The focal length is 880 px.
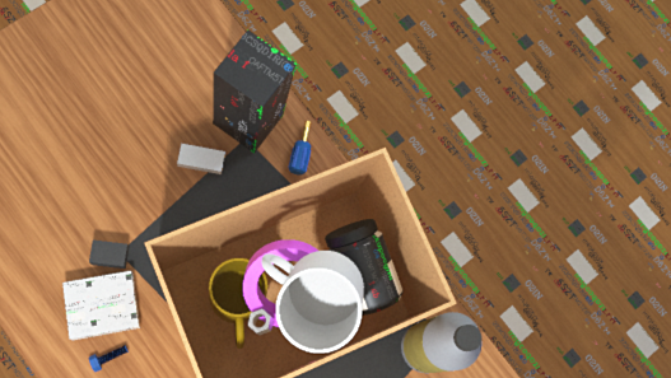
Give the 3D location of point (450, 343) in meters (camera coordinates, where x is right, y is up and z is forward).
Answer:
(0.134, -0.180, 1.043)

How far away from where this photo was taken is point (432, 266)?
1.037 meters

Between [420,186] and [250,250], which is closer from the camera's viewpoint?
[250,250]

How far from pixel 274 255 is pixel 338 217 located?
244 millimetres

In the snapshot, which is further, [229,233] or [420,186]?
[420,186]

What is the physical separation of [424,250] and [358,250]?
0.083 m

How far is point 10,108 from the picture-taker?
1.222 metres

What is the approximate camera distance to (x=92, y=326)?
114.3 centimetres

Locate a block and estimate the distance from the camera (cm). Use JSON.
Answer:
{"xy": [108, 253], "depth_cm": 116.9}

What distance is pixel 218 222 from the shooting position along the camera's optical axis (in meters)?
1.026

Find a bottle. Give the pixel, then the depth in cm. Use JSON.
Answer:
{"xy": [442, 344], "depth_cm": 105.3}

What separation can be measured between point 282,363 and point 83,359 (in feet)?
0.850

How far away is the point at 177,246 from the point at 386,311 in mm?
321

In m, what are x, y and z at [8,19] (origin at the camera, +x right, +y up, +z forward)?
(-0.792, 0.410, 2.122)

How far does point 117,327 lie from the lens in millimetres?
1146

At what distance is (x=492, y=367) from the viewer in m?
1.232

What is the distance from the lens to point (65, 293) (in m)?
1.147

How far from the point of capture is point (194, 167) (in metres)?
1.225

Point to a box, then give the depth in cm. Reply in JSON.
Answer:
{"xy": [101, 306], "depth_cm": 115.0}

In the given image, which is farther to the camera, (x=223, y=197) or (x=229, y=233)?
(x=223, y=197)
